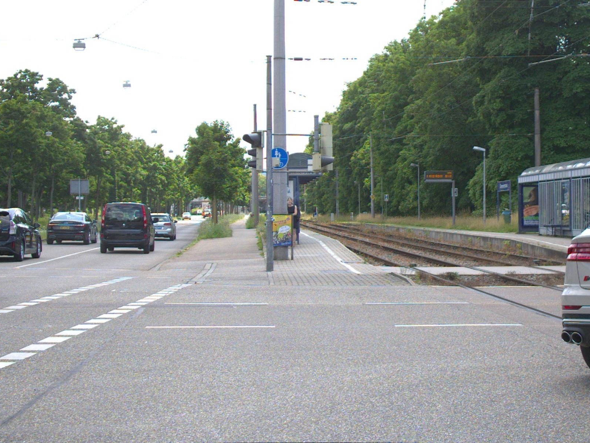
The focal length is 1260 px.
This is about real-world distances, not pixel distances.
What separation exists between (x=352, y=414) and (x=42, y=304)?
10.6 metres

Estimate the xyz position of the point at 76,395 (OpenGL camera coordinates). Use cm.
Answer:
(-167, -132, -972)

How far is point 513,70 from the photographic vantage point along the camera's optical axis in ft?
257

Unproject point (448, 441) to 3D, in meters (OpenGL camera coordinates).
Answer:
(0.95, -1.35, -7.80)

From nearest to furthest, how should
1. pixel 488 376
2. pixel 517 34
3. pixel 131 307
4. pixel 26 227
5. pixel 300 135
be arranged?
pixel 488 376
pixel 131 307
pixel 300 135
pixel 26 227
pixel 517 34

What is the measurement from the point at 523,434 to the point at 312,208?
112 ft

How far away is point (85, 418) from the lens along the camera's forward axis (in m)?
8.65

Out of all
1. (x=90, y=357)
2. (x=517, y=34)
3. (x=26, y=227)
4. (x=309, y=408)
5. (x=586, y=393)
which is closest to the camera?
(x=309, y=408)

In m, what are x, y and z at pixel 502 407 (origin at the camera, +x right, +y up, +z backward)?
(1.49, -1.33, -9.07)

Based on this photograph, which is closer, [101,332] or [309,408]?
[309,408]

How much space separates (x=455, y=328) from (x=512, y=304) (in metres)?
4.46

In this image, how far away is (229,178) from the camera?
70.7 meters

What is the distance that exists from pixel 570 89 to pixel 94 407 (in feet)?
222

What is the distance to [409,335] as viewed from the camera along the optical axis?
1408cm

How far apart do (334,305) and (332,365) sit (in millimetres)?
7077

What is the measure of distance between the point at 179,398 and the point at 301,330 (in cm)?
511

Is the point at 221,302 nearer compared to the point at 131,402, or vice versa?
the point at 131,402

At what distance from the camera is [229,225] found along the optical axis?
68434 millimetres

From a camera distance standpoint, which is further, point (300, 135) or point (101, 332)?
point (300, 135)

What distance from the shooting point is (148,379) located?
417 inches

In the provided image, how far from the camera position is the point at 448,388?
993 cm

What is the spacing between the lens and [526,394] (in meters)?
9.63

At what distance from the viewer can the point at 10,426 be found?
8365mm
